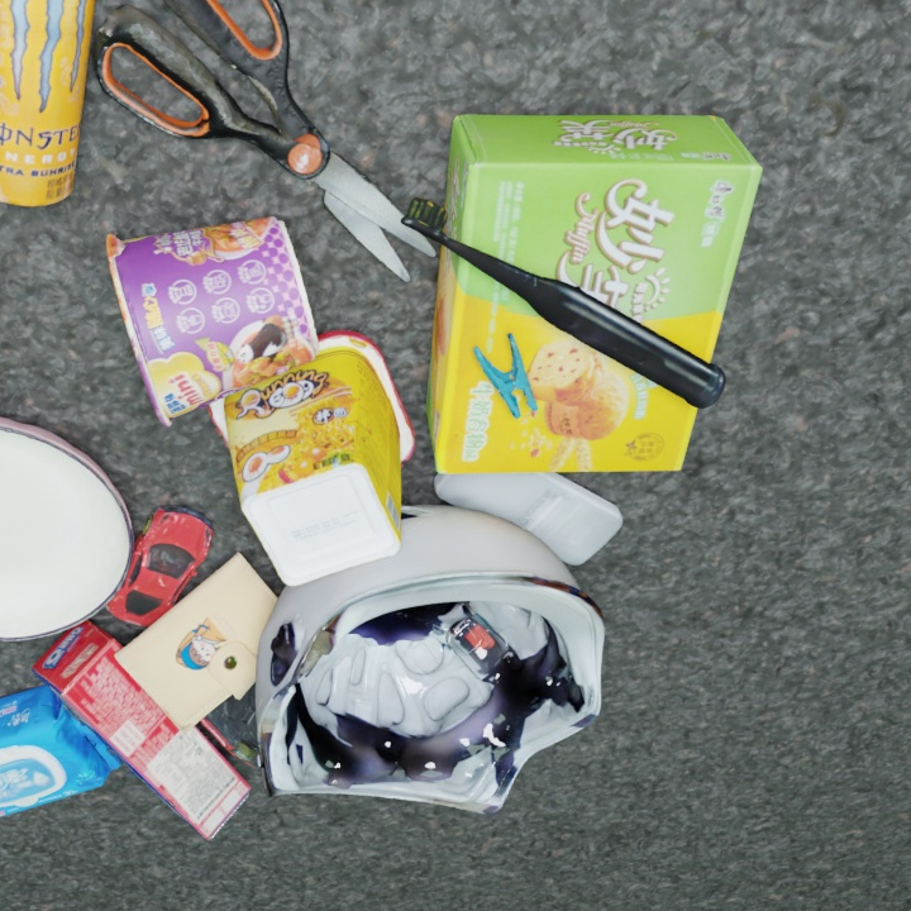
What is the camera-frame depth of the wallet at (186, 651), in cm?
83.3
